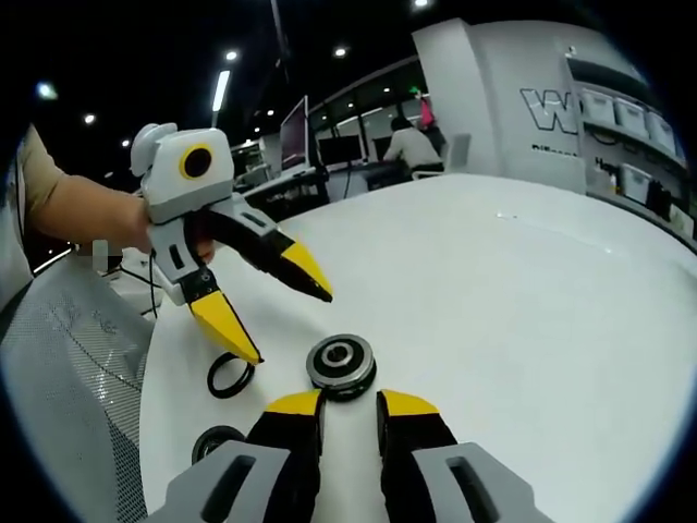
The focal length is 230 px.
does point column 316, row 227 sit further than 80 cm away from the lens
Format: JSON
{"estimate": false}
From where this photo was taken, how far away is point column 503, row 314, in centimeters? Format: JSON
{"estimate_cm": 15.6}
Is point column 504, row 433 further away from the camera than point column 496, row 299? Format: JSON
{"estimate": false}
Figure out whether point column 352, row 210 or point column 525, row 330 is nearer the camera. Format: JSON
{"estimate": "point column 525, row 330"}
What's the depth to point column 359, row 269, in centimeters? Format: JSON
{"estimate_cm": 26.6}
